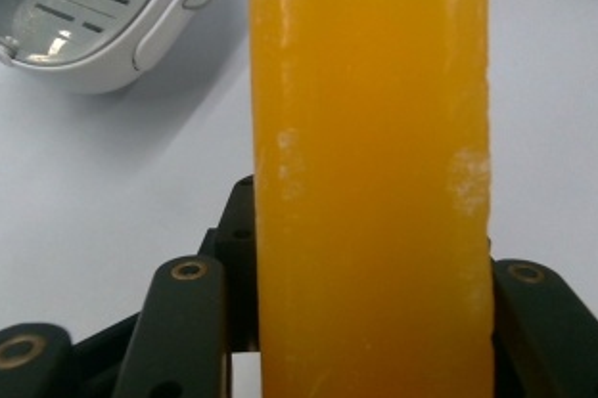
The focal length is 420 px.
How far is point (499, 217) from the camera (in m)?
0.213
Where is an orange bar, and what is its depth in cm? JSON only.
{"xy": [370, 56], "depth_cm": 6.6}
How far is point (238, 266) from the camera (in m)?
0.086
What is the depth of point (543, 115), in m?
0.225
